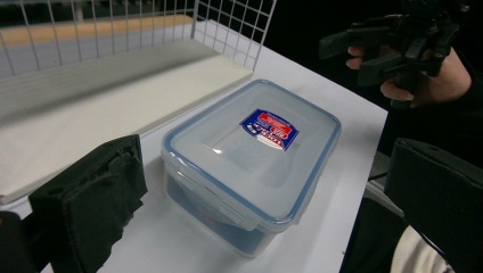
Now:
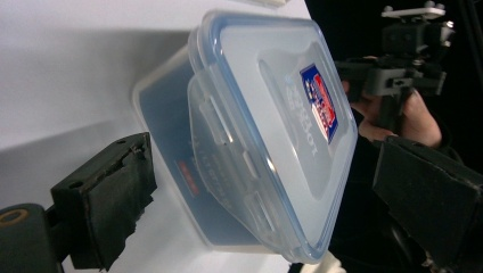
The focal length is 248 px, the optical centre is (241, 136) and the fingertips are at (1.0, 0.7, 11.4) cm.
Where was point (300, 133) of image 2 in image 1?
[247, 158]
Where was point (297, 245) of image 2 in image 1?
[263, 220]
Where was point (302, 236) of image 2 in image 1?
[263, 214]
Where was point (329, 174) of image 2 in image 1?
[290, 168]
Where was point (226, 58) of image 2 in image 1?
[177, 151]
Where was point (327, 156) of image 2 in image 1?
[283, 159]
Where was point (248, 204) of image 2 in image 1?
[223, 211]
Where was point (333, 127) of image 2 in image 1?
[290, 137]
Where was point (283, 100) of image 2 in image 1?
[226, 148]
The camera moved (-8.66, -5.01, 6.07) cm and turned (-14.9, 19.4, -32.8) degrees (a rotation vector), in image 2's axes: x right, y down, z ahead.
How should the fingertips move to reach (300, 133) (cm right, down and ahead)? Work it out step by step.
Match in image 1: (247, 158)
Lens distortion: small
Without the rotation = (247, 158) rotated by (14.9, -19.4, 32.8) degrees = (169, 70)
Parallax in x = 169 - 300 = -131 px
Pixels from centre = 169 - 241 = -72 px
Depth = (focal length * move right - pixels from centre * move ahead) / parallax = (248 * (-8.66) - (-72) * 6.07) / (-131) = (-2147.68 - (-437.04)) / (-131) = -1710.64 / (-131) = 13.1 cm
Right of the camera = (x - centre x) * depth / focal length = (300 - 241) * 13.1 / 248 = 3.1 cm
Down from the camera = (y - centre y) * depth / focal length = (133 - 136) * 13.1 / 248 = -0.2 cm
Offset = (right, down, depth) - fingertips = (3.1, -0.2, 13.1) - (1.0, 0.7, 11.4) = (2.1, -0.9, 1.7) cm
Between the fingers? no
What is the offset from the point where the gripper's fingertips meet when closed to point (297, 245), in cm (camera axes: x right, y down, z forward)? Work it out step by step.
Match in image 1: (263, 220)
Lens distortion: small
Without the rotation = (263, 220) rotated by (14.9, -19.4, 32.8) degrees = (151, 133)
Parallax in x = 151 - 297 = -146 px
Pixels from centre = 151 - 241 = -90 px
Depth = (focal length * move right - pixels from centre * move ahead) / parallax = (248 * (-8.66) - (-90) * 6.07) / (-146) = (-2147.68 - (-546.3)) / (-146) = -1601.38 / (-146) = 11.0 cm
Right of the camera = (x - centre x) * depth / focal length = (297 - 241) * 11.0 / 248 = 2.5 cm
Down from the camera = (y - centre y) * depth / focal length = (245 - 136) * 11.0 / 248 = 4.8 cm
Offset = (right, down, depth) - fingertips = (2.5, 4.8, 11.0) - (1.0, 0.7, 11.4) = (1.5, 4.1, -0.4) cm
Between the fingers? no
